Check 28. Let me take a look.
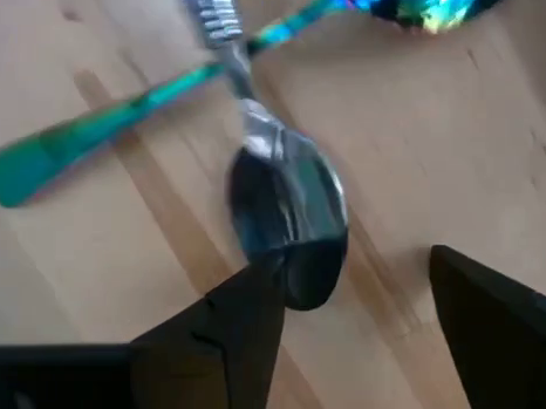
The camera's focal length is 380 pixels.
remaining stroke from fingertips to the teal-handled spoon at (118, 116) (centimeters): 1.4
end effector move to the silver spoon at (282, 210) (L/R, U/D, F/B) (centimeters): left by 2.2, up by 1.6, forward by 0.0
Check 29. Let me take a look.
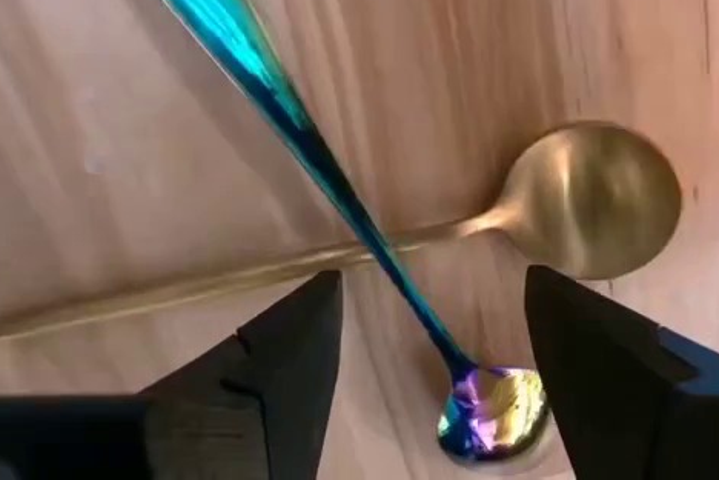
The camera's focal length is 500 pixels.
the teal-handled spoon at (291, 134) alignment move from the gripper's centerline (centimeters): left by 3.3, up by 3.0
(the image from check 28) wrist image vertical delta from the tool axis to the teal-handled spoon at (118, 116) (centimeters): up by 3.9
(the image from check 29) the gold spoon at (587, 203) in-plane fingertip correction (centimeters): right by 3.7, up by 1.4
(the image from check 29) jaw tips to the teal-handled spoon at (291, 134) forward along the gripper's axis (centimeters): 1.5
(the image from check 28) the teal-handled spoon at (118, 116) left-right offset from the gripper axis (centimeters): left by 7.0
